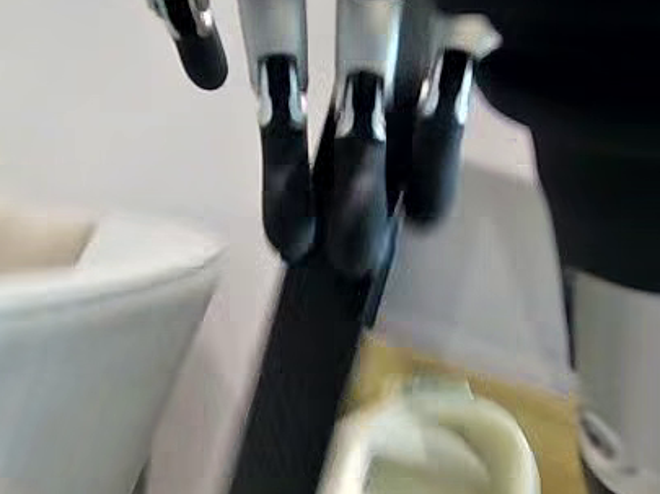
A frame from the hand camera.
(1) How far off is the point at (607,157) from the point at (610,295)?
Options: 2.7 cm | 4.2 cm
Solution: 2.7 cm
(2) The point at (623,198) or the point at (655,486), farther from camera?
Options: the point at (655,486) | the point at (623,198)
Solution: the point at (655,486)
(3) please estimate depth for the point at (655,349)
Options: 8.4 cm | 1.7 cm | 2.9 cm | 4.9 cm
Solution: 8.4 cm
